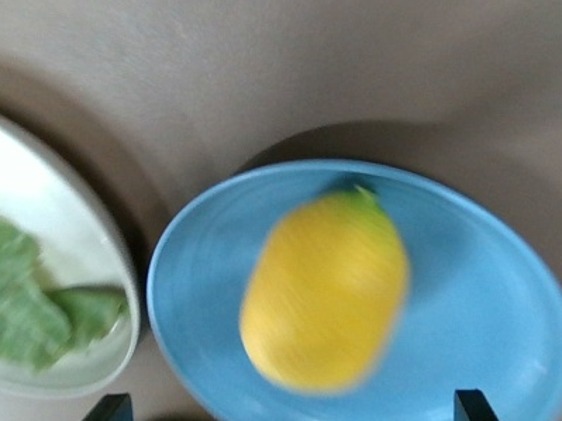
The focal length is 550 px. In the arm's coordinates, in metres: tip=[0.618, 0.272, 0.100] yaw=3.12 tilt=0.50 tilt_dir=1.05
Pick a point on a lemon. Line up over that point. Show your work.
Lemon: at (326, 290)
Where the gripper would land: (325, 315)
Offset right in the image ~ -0.001 m
Offset up in the image ~ 0.008 m
Image right, in the arm's axes = (cos(yaw), sin(yaw)) = (cos(3.12), sin(3.12)) = (-1.000, 0.022)
Image up, in the arm's axes = (-sin(yaw), cos(yaw)) = (-0.022, -1.000)
Move = offset right * image right + offset up * image up = -0.001 * (-1.000, 0.022) + 0.008 * (-0.022, -1.000) = (0.001, -0.008) m
Goal = tip + move = (0.618, 0.272) + (0.001, -0.008) = (0.619, 0.264) m
Length of the move = sqrt(0.001**2 + (-0.008)**2) = 0.008 m
Already lined up (within 0.02 m)? 0.008 < 0.02, so yes
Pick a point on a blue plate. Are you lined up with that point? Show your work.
Blue plate: at (497, 341)
Where the gripper would land: (325, 315)
Offset right in the image ~ 0.068 m
Offset up in the image ~ -0.055 m
Image right, in the arm's axes = (cos(yaw), sin(yaw)) = (cos(3.12), sin(3.12)) = (-1.000, 0.022)
Image up, in the arm's axes = (-sin(yaw), cos(yaw)) = (-0.022, -1.000)
Move = offset right * image right + offset up * image up = 0.068 * (-1.000, 0.022) + (-0.055) * (-0.022, -1.000) = (-0.067, 0.056) m
Goal = tip + move = (0.618, 0.272) + (-0.067, 0.056) = (0.551, 0.328) m
Length of the move = sqrt((-0.067)**2 + 0.056**2) = 0.087 m
Lined up (within 0.02 m)? 0.087 >= 0.02, so no
